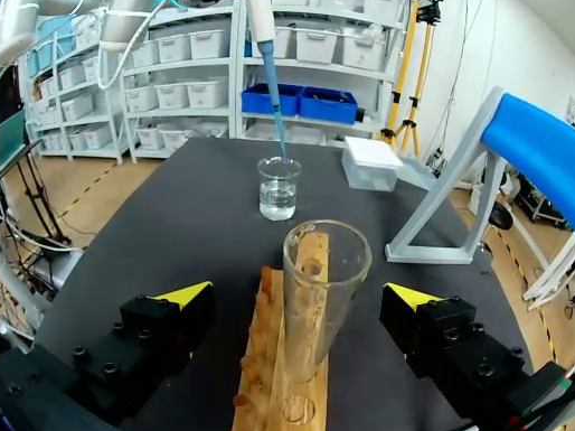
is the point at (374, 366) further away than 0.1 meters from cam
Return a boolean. True
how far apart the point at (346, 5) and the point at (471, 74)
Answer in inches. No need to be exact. 62 inches
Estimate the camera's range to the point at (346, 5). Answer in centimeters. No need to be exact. 109 centimeters
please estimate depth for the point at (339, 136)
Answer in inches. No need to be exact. 82 inches
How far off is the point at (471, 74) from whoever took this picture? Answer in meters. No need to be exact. 1.54 meters
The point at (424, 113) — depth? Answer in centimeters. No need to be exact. 192 centimeters
